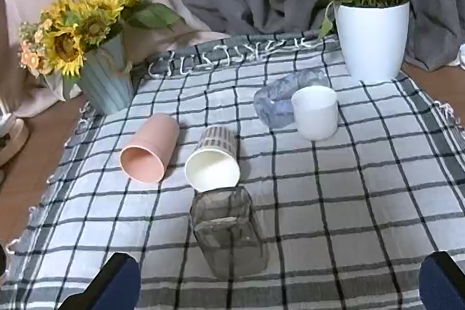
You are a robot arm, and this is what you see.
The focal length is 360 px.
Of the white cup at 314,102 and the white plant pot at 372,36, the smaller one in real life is the white cup.
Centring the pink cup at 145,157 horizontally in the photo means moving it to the right.
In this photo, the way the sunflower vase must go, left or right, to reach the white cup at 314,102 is right.
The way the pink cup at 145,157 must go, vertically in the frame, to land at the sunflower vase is up.
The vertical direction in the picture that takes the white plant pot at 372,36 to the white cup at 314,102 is down.
